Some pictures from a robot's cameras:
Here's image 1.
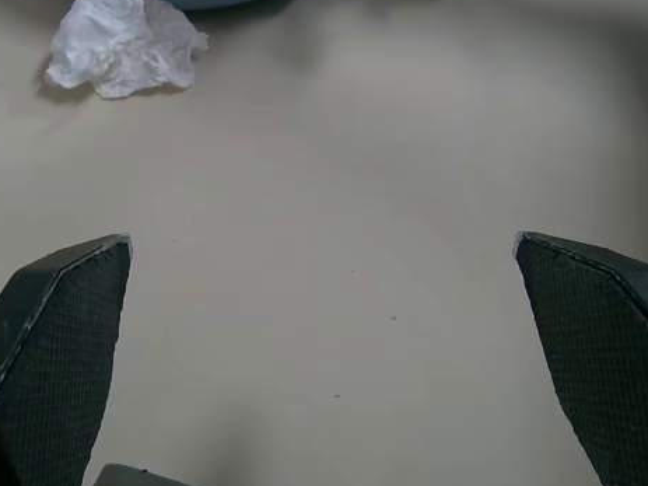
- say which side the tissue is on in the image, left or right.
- Left.
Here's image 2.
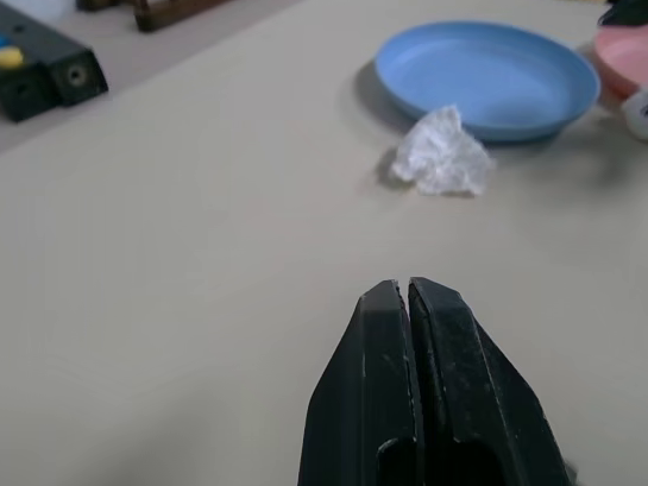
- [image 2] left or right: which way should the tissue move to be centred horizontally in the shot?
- Left.
